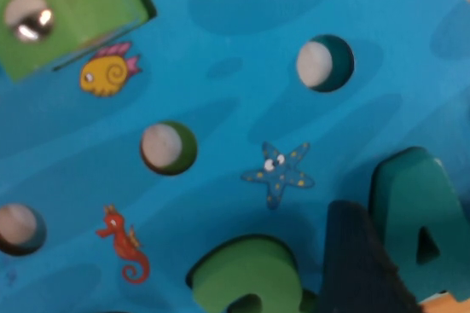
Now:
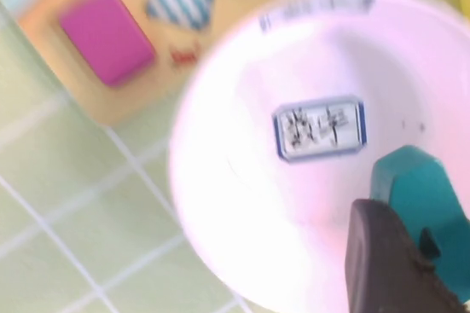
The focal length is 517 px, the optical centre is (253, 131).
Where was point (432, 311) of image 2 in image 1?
on the gripper
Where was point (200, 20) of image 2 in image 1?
out of view
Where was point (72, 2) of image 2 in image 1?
out of view
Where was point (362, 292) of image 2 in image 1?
on the gripper
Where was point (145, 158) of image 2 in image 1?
out of view
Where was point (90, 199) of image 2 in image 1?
out of view
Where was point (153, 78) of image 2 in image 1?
out of view
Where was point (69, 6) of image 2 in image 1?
out of view
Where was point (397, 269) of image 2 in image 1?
on the gripper
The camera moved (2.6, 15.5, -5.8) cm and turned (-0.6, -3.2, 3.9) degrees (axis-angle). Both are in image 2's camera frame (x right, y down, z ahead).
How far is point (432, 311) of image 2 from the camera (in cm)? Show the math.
In image 1: it moves with the camera, so can't triangulate
Depth by eye ≈ 6.8 cm
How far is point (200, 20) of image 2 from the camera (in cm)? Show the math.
In image 1: out of view, so can't triangulate
Depth by eye ≈ 20.4 cm
